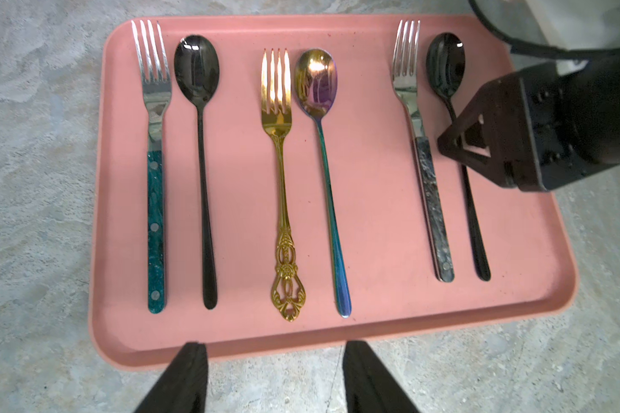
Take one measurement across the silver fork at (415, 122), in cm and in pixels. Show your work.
True size ≈ 23.2 cm
Endpoints: (401, 20), (436, 274)
Size in the image = √((436 − 401)² + (274 − 20)²) = 256 px
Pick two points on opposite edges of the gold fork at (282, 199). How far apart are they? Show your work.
True size ≈ 20.7 cm
Endpoints: (275, 62), (289, 321)
Size in the image = √((289 − 275)² + (321 − 62)²) = 259 px
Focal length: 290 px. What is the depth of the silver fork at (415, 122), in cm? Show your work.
Distance from the camera = focal length × true size / size in the image = 290 × 23.2 / 256 = 26.3 cm
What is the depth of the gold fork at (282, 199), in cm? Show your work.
Distance from the camera = focal length × true size / size in the image = 290 × 20.7 / 259 = 23.2 cm
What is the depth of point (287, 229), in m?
0.229
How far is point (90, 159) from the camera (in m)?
0.234
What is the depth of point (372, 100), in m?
0.267
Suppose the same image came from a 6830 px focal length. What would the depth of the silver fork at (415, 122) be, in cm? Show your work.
Distance from the camera = focal length × true size / size in the image = 6830 × 23.2 / 256 = 619.0 cm
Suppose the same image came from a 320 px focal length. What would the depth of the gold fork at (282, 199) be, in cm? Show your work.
Distance from the camera = focal length × true size / size in the image = 320 × 20.7 / 259 = 25.6 cm
